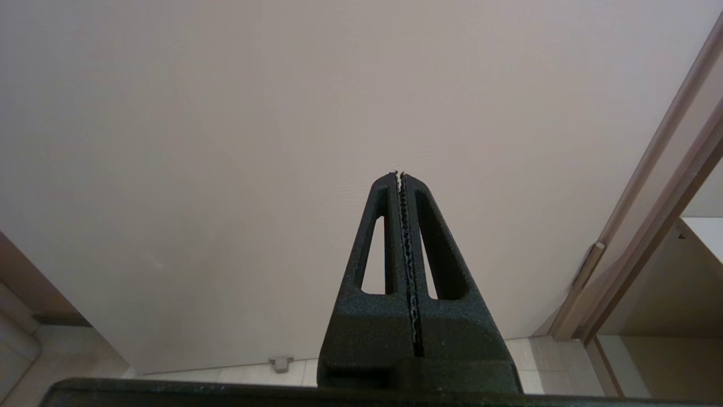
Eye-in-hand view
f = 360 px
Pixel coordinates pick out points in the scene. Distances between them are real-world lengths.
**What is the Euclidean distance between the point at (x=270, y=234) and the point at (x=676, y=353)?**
84.7 cm

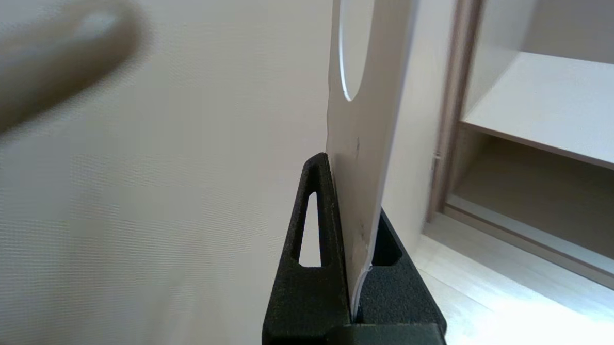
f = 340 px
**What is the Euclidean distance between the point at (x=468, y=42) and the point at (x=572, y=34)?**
57.4 cm

